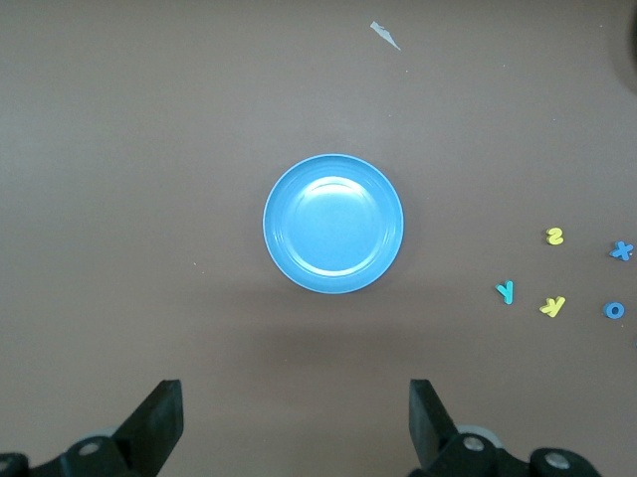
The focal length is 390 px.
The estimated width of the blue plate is 197mm.
